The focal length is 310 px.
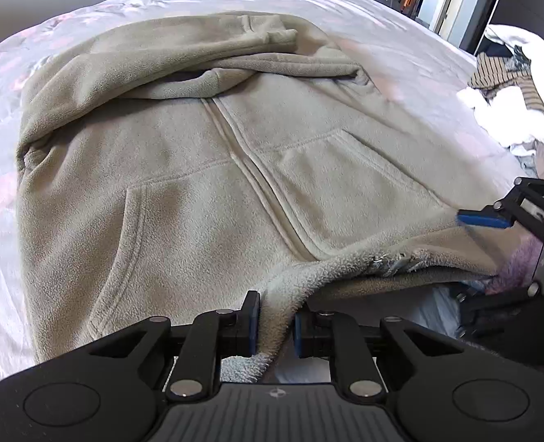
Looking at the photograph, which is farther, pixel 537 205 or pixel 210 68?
pixel 210 68

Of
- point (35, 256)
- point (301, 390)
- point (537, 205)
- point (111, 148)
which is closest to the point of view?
point (301, 390)

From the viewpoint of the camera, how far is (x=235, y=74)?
34.4cm

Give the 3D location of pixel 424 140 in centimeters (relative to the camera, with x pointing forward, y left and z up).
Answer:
(34.6, -19.4, 10.3)

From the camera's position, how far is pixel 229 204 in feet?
0.863

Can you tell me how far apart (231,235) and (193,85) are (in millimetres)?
197

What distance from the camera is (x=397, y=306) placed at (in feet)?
0.743

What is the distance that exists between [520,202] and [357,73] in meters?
0.291

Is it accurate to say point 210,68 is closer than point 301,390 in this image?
No

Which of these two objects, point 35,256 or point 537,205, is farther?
point 35,256

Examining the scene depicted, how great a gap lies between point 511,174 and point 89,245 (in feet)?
1.852

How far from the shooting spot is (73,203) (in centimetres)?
24.2

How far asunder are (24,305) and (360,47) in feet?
2.240

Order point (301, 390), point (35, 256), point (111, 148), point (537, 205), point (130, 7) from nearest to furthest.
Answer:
1. point (301, 390)
2. point (537, 205)
3. point (35, 256)
4. point (111, 148)
5. point (130, 7)

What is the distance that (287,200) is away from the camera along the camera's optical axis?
27.4 centimetres

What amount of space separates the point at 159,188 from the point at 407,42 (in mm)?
727

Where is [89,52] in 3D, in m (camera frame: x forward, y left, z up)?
(0.314, 0.251, 0.230)

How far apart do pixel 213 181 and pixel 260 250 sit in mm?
82

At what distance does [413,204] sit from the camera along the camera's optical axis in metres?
0.282

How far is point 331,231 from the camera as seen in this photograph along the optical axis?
260 mm

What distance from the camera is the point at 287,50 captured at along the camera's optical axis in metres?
0.389

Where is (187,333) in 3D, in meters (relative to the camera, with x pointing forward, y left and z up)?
(0.087, 0.026, -0.034)

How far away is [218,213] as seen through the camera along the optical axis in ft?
0.840
